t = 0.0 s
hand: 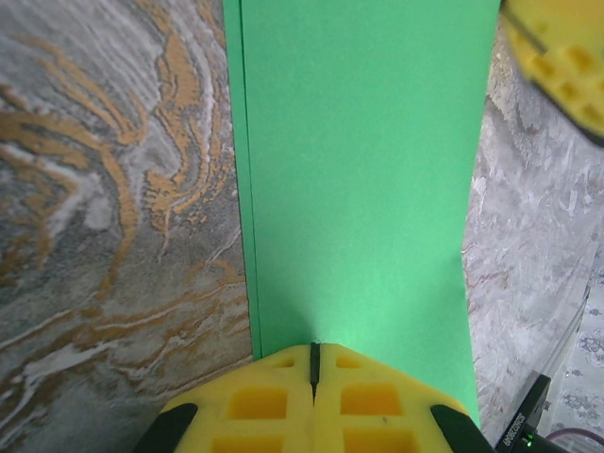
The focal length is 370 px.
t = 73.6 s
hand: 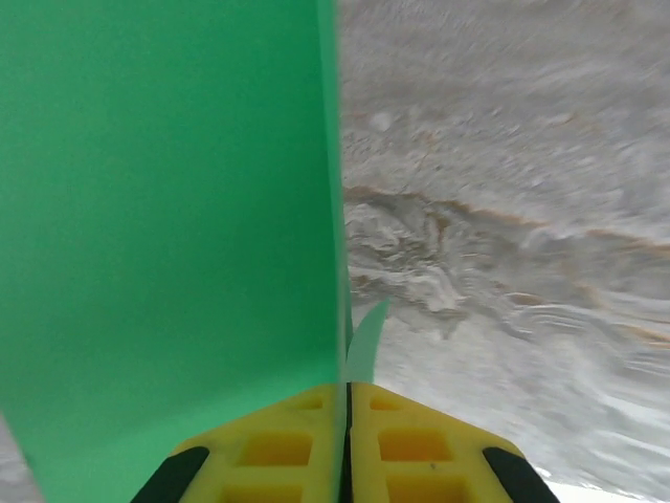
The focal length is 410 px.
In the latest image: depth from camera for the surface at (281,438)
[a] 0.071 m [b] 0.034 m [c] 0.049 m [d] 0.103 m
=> [a]
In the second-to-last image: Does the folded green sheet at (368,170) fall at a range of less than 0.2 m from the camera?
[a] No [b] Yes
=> [b]
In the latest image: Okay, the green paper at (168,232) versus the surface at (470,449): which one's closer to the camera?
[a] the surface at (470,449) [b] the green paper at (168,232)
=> [a]
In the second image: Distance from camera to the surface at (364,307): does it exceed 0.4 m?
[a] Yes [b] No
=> [b]
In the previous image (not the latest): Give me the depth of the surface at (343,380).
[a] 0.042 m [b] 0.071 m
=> [b]
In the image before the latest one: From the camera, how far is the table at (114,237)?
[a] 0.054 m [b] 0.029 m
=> [a]
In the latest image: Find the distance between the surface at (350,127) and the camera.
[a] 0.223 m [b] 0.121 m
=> [a]
